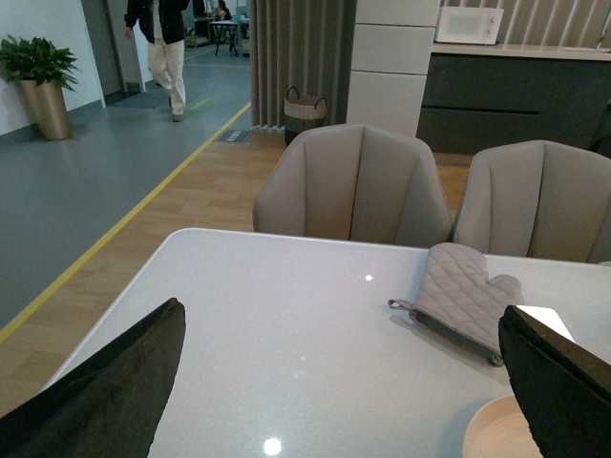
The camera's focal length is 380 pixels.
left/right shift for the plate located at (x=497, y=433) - Right by 21 centimeters.
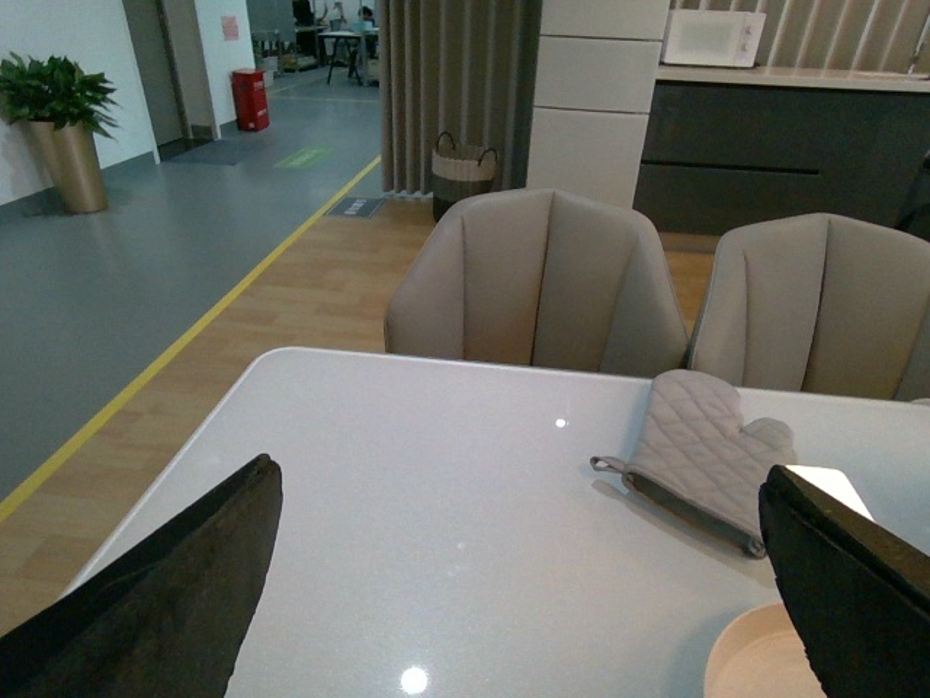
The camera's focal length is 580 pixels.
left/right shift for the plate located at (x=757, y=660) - Right by 21 centimeters.
